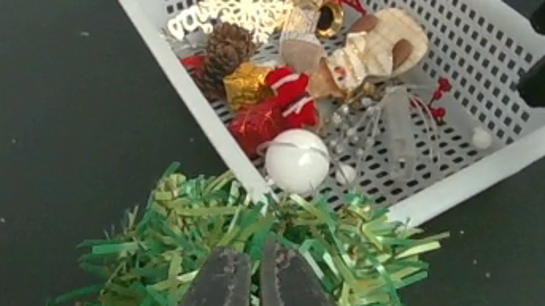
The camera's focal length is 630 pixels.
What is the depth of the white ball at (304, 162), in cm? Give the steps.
Actual span: about 4.7 cm
Edge pixels: (266, 162), (329, 162)
Span in the image = 329 - 266 = 63 px
Distance from the camera = focal length * actual span / span in the image = 630 * 4.7 / 63 = 47.0 cm
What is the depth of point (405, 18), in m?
0.576
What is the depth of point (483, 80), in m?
0.517
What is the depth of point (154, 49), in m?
0.469
